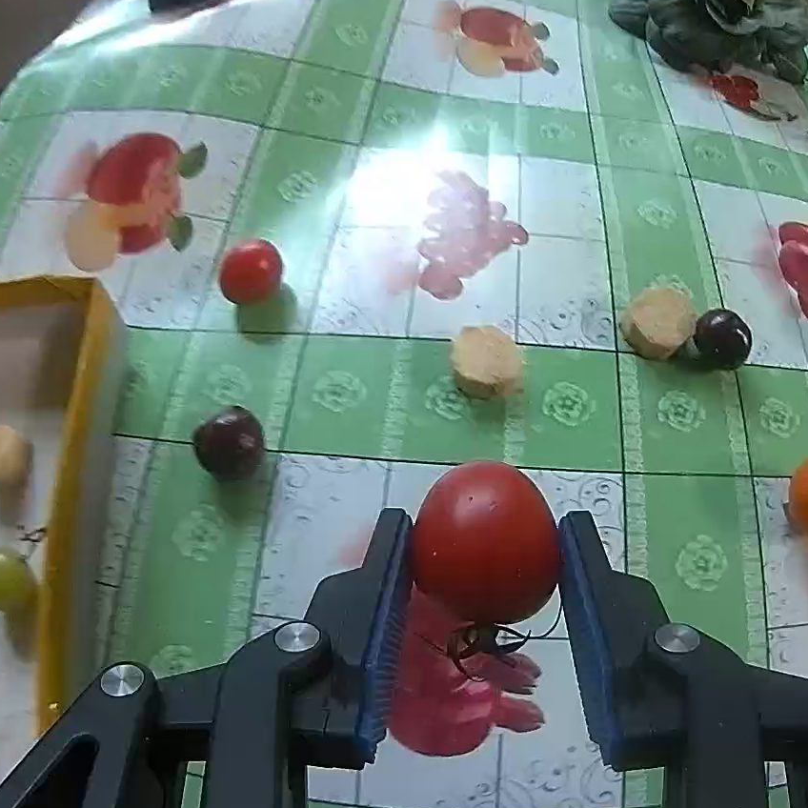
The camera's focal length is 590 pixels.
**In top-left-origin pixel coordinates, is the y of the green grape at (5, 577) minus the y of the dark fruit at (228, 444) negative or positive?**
positive

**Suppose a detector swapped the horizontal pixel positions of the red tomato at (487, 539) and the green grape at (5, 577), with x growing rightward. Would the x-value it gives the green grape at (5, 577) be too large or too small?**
too large

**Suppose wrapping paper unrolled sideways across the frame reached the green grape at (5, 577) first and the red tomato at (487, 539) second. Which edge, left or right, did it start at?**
left

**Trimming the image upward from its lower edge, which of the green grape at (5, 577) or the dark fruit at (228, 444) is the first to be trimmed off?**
the green grape

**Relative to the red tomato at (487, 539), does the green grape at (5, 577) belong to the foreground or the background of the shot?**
the background

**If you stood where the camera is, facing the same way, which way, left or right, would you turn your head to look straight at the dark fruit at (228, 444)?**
left

